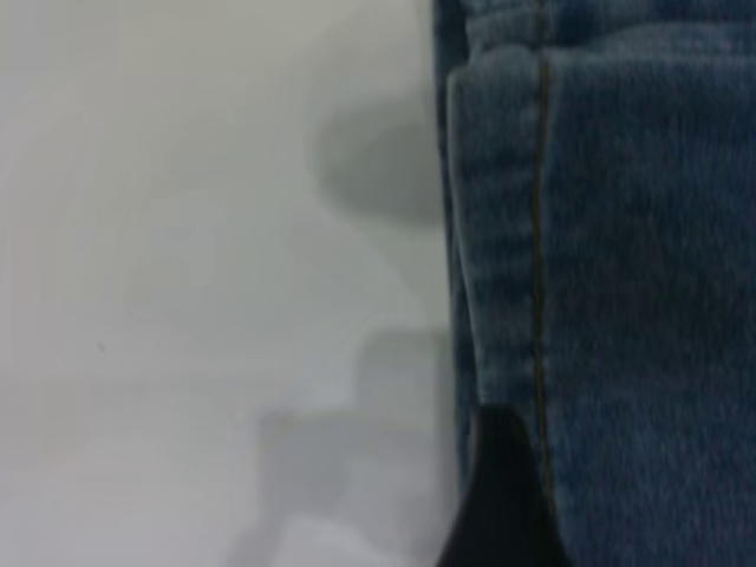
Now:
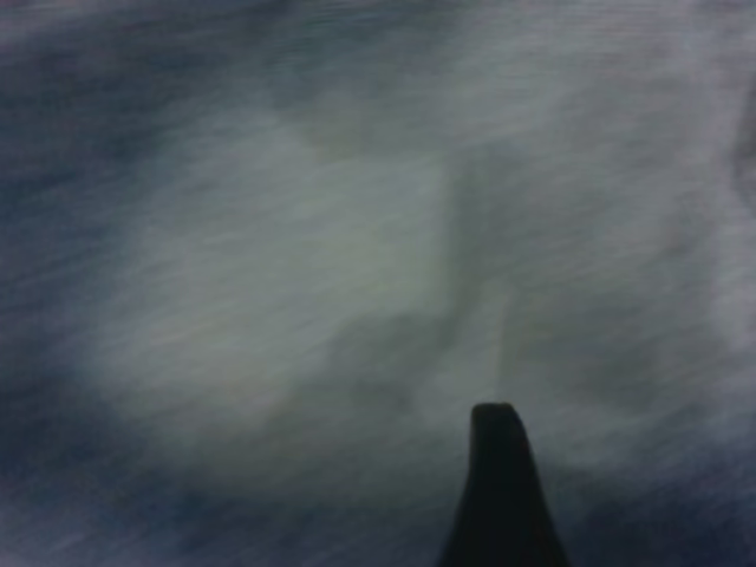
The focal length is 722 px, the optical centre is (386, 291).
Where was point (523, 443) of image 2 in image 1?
on the gripper
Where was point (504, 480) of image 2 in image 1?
on the gripper
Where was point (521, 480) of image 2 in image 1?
on the gripper
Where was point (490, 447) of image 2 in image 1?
on the gripper
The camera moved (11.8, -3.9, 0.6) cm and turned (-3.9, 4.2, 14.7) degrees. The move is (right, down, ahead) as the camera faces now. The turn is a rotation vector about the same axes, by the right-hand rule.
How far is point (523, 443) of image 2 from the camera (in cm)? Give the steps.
Match in image 1: it moves with the camera, so can't triangulate
Depth by eye: about 10.8 cm
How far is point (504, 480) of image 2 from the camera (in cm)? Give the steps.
Match in image 1: it moves with the camera, so can't triangulate
Depth by eye: about 9.9 cm
